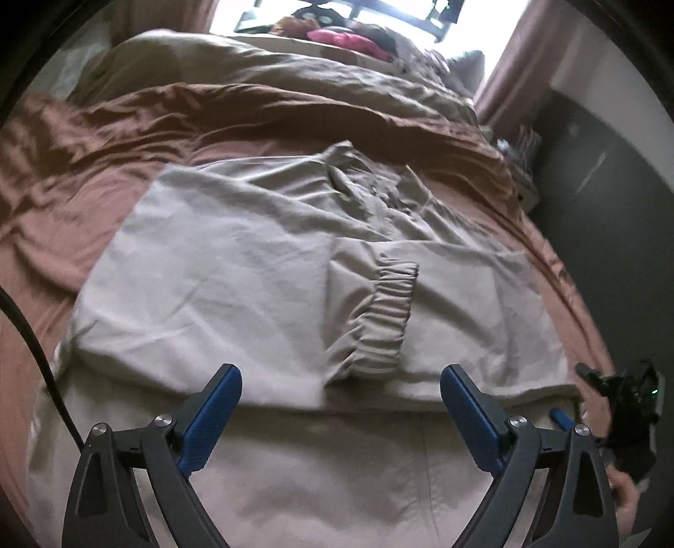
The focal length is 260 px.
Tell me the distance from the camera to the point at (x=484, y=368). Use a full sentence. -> The depth at the point at (x=484, y=368) is 21.9 cm.
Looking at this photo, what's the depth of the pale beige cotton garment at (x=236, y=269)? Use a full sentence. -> In camera coordinates, the pale beige cotton garment at (x=236, y=269) has a depth of 23.0 cm.
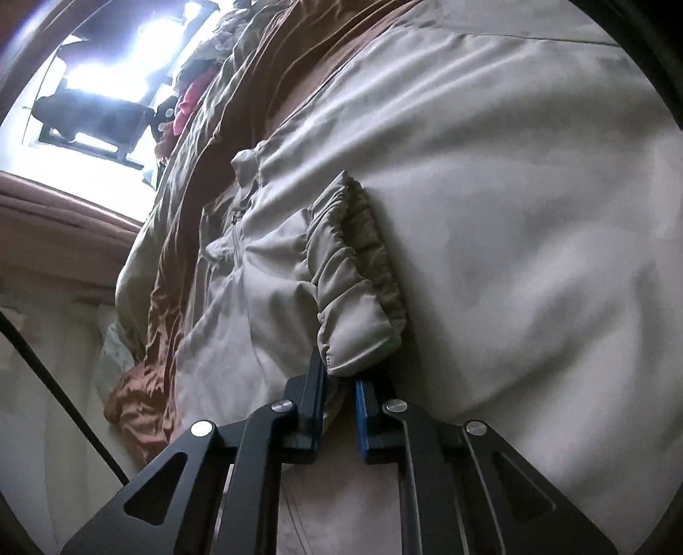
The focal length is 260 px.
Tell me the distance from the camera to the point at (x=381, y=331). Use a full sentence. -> The depth at the point at (x=381, y=331) is 9.8 cm.
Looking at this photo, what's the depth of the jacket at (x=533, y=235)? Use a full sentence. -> In camera coordinates, the jacket at (x=533, y=235) has a depth of 8.5 cm.
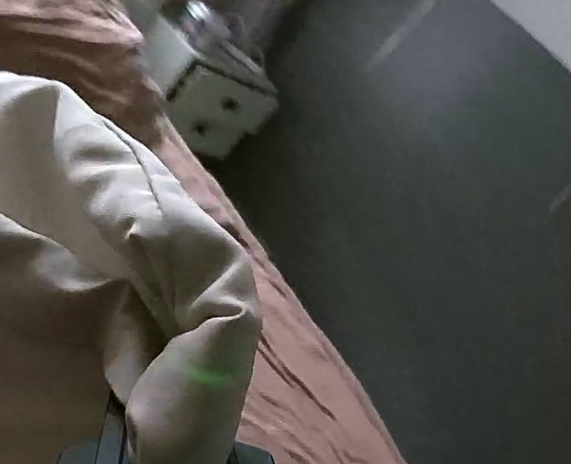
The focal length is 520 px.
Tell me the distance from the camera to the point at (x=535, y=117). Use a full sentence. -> The depth at the point at (x=535, y=117) is 133.7 cm.
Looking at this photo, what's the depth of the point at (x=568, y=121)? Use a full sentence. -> In camera coordinates, the point at (x=568, y=121) has a depth of 128.9 cm.
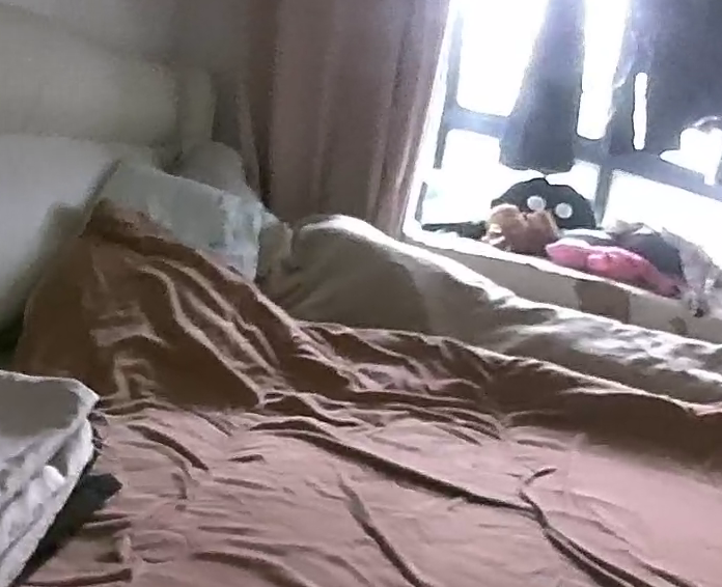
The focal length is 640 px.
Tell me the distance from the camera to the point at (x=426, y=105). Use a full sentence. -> The depth at the point at (x=426, y=105) is 183.0 cm.
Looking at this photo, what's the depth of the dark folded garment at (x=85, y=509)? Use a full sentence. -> In camera coordinates, the dark folded garment at (x=85, y=509) has a depth of 52.7 cm.
